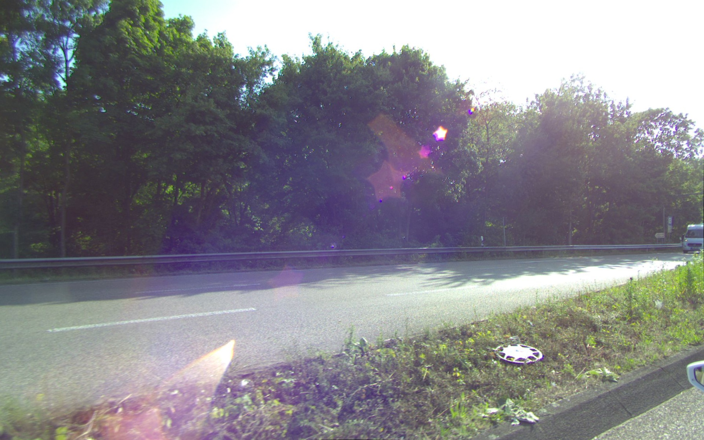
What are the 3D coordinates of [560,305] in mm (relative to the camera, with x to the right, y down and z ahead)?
(3094, 1193, 5430)

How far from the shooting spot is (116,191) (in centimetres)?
1699

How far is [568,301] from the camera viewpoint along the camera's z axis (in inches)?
231

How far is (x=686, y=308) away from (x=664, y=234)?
4150 cm

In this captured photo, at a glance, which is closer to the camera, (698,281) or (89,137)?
(698,281)

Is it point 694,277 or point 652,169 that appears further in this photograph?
point 652,169

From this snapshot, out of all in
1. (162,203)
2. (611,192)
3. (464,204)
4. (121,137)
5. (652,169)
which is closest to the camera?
(121,137)

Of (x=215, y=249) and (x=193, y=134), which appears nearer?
(x=193, y=134)

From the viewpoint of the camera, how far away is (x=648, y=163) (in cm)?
3840

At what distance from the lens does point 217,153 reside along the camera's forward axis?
18.4m

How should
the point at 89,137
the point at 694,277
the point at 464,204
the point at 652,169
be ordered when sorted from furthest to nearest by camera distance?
1. the point at 652,169
2. the point at 464,204
3. the point at 89,137
4. the point at 694,277

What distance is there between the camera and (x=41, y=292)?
8537mm

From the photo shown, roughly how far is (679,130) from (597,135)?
702 inches

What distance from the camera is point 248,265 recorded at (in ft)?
48.7

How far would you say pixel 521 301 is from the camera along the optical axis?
6.70m

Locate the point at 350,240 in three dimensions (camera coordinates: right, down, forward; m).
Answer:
(-0.22, 1.01, 20.86)

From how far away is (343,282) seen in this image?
1000 centimetres

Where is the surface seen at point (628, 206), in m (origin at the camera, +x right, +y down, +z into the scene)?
(26.99, -1.49, 35.63)

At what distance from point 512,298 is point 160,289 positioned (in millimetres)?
8074

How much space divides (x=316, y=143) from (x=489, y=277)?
519 inches

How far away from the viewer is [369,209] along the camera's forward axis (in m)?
23.2

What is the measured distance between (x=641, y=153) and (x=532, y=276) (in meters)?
31.2

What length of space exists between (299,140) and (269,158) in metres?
2.35
